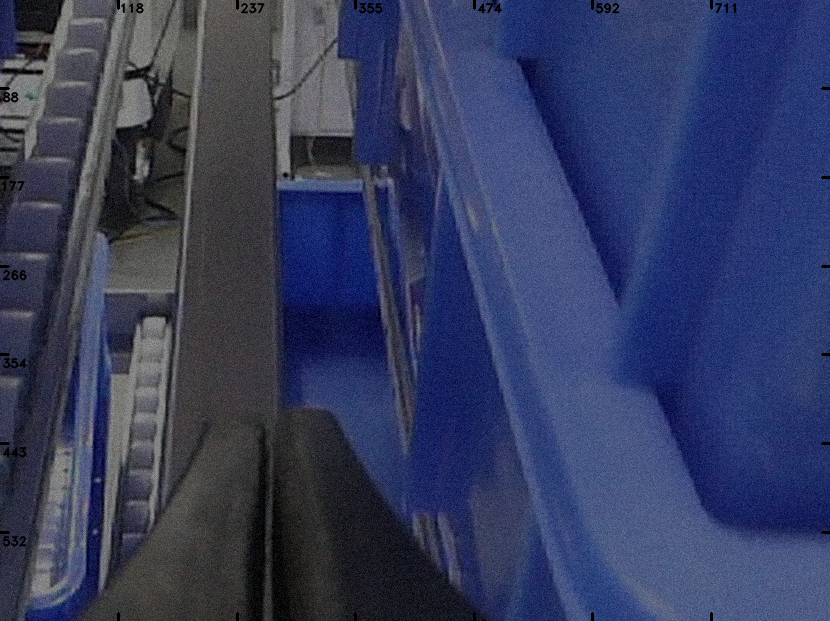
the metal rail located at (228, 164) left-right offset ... 13 mm to the left
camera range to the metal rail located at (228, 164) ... 514 mm
